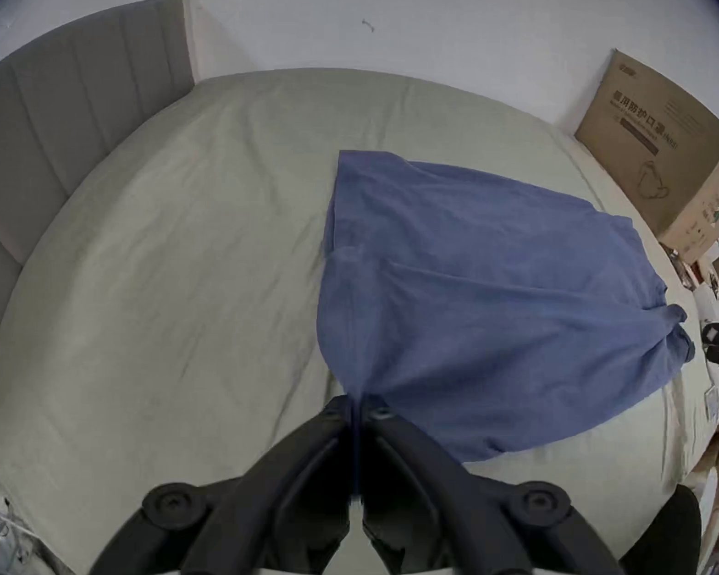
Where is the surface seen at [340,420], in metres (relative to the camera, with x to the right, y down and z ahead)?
(-0.007, 0.048, 0.085)

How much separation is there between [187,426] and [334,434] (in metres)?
0.136

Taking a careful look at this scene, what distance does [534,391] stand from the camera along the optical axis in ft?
0.586

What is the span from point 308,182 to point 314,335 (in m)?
0.186

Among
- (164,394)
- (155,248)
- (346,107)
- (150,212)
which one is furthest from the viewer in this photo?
(346,107)

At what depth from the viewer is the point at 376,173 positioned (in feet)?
0.995

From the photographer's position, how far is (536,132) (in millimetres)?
568

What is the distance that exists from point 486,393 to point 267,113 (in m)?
0.534

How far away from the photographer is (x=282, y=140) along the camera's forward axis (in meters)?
0.336

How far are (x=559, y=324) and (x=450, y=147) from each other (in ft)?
1.049

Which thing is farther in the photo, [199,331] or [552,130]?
[552,130]

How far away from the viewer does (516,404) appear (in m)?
0.173

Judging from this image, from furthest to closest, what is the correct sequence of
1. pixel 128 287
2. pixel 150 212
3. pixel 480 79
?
pixel 480 79 → pixel 150 212 → pixel 128 287

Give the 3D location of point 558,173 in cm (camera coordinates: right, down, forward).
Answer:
(43.0, -24.8, 42.2)

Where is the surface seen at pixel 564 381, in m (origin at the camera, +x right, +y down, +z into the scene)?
(0.193, 0.087, 0.185)

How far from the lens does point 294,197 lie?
0.870 feet

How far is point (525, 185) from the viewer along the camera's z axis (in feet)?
1.124

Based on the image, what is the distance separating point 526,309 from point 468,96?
2.579 ft

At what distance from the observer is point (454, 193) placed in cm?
29.9

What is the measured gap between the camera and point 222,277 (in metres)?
0.205

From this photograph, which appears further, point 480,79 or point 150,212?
point 480,79

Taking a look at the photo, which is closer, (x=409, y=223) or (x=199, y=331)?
(x=199, y=331)
